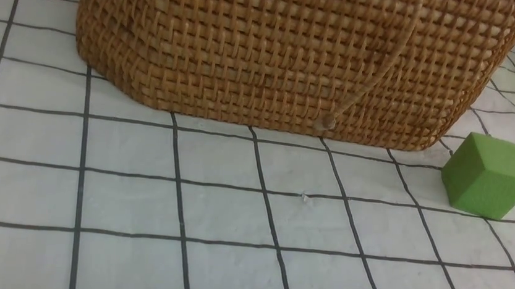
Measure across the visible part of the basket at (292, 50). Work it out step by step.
True span ≈ 23.9 cm
Edge pixels: (87, 64), (499, 64)
Span in pixels = 499 − 87 = 412 px
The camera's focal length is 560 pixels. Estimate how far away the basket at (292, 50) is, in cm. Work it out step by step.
Distance from the camera = focal length × true span / span in pixels = 560 × 23.9 / 412 = 32.5 cm
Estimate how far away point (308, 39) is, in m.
0.294
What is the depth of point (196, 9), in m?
0.277
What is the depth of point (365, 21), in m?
0.290
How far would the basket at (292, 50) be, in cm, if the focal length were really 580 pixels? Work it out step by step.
Distance from the camera = focal length × true span / span in pixels = 580 × 23.9 / 412 = 33.6 cm
